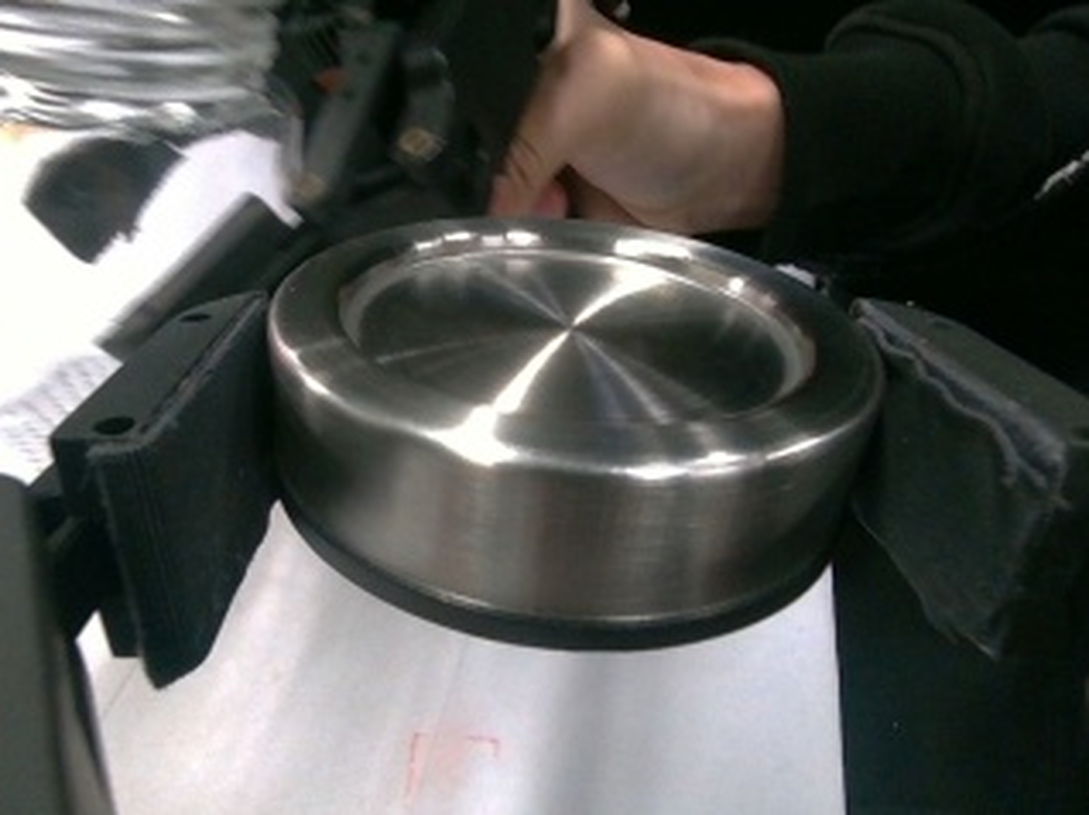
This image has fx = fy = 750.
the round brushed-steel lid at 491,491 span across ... 2.6 inches
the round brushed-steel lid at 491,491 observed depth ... 2.9 inches
